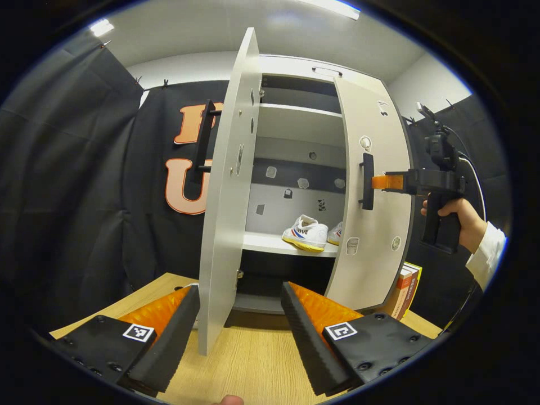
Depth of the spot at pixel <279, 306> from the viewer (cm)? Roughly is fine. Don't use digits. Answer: fifty centimetres
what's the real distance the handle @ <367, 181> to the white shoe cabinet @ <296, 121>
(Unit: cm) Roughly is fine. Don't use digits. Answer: thirty-five centimetres
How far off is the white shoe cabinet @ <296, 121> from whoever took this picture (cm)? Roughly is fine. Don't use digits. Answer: fifty-six centimetres
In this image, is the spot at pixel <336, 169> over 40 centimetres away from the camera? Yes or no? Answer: yes
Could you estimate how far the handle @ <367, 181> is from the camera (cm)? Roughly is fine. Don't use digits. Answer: thirty-eight centimetres
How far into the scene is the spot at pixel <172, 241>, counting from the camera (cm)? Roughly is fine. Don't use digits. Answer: eighty-seven centimetres
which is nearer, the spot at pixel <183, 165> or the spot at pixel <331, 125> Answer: the spot at pixel <331, 125>
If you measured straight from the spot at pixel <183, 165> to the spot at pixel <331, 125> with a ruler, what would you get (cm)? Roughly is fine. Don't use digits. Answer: seventy-three centimetres
